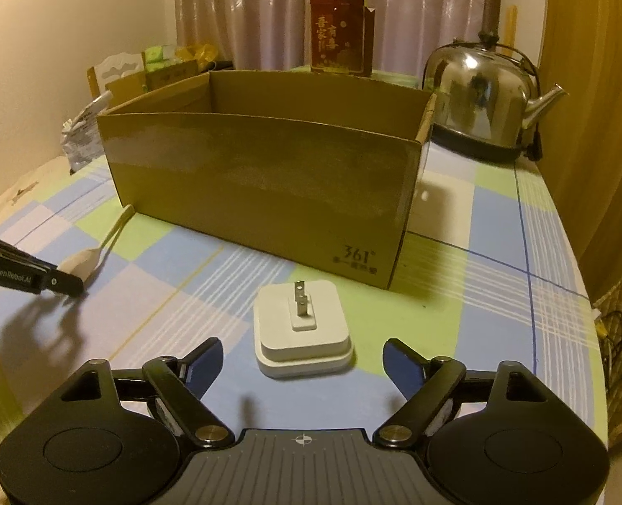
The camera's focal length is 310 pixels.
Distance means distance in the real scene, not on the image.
est. distance pixel [170, 352] to pixel [96, 155]	118.3 centimetres
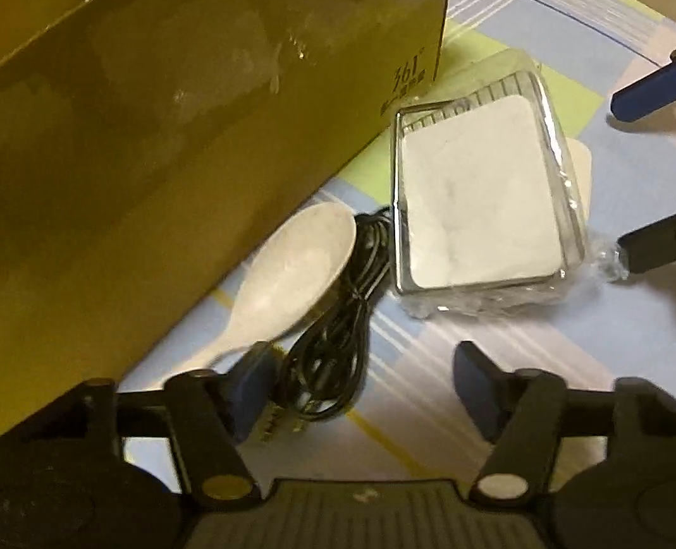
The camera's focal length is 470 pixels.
est. distance pixel [384, 166] to pixel [241, 265]	7.9 centimetres
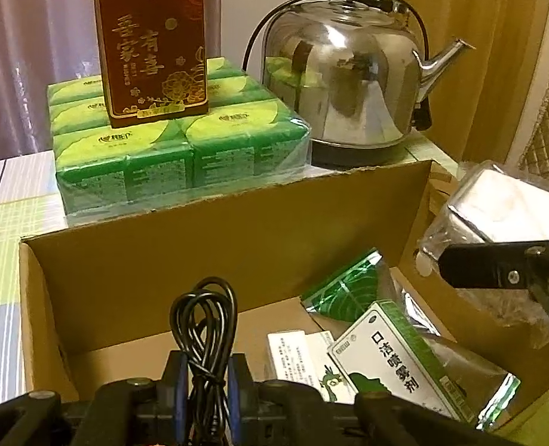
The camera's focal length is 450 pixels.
est. distance pixel [284, 406] to pixel [39, 58]	139.3 centimetres
